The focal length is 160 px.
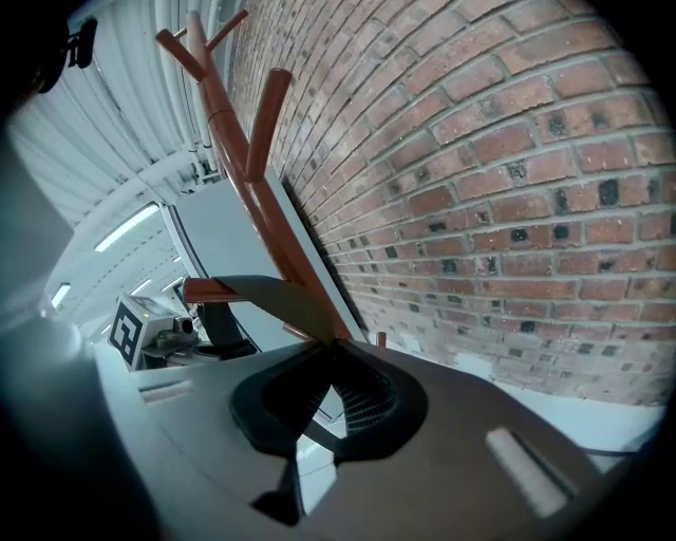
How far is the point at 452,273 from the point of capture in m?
0.362

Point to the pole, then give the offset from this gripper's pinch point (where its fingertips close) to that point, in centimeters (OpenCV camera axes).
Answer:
(248, 191), offset (-7.3, -11.9, 1.5)

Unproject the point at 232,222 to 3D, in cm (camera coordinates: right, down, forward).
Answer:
(-44.4, -18.5, 58.2)

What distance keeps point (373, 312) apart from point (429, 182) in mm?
681

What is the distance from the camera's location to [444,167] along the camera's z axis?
25.3 centimetres

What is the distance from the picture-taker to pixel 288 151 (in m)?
0.616

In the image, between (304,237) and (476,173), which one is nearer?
(476,173)

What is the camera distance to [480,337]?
368 mm

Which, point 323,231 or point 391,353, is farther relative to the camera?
point 323,231

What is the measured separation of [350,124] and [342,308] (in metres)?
0.808

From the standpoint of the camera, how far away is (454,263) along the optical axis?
34.6 cm

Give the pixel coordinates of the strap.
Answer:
(248, 294)

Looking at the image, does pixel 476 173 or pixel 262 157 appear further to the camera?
pixel 476 173

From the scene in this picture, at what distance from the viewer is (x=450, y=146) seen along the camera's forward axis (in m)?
0.219

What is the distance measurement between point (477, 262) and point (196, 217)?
0.944 m

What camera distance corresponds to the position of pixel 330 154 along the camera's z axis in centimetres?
46.2

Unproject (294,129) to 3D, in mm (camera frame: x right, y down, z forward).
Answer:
(-179, -547, 506)

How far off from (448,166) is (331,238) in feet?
1.865

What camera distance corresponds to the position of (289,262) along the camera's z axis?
139 millimetres
